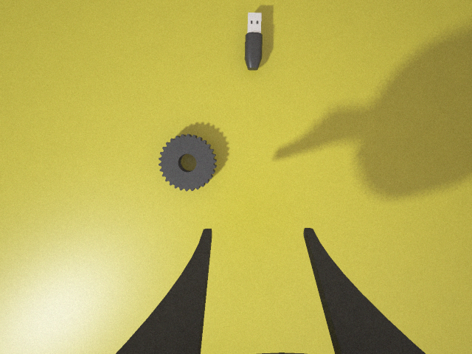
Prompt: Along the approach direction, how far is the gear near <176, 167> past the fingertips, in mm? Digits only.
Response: 46

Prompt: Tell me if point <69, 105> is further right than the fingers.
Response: Nope.

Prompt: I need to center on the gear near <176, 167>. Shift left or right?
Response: left

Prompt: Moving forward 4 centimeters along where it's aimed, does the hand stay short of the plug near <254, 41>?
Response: Yep.

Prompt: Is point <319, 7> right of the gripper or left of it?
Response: right

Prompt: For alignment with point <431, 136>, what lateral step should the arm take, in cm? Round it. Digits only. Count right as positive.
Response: 12

